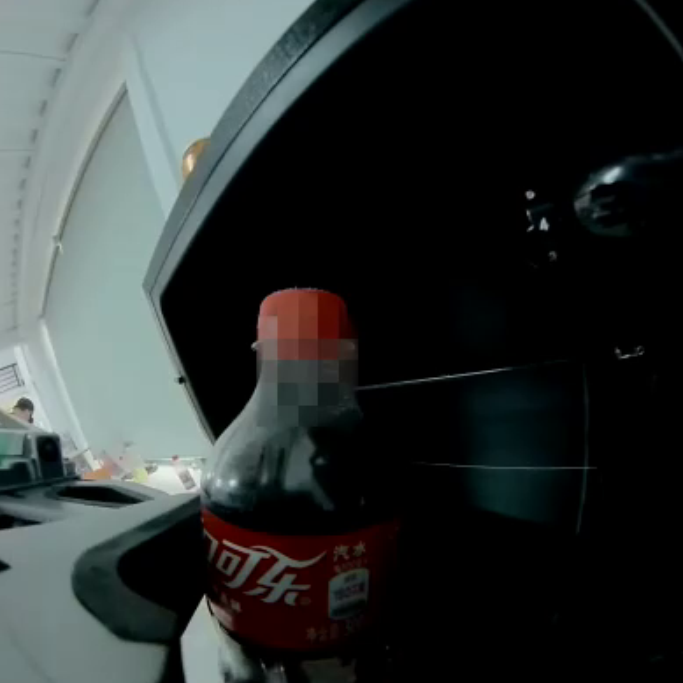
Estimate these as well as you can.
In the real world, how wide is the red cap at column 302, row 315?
0.015 m.

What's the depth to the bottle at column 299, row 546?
0.057 m.

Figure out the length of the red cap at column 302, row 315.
0.026 m.

